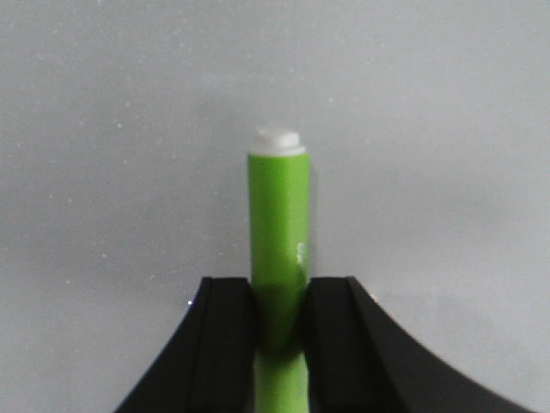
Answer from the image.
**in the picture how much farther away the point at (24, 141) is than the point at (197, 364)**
~0.047m

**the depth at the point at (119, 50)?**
~0.122m

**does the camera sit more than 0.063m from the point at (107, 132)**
Yes

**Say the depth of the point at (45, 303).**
~0.139m

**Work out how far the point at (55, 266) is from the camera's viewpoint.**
~0.137m

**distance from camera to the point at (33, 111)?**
~0.126m

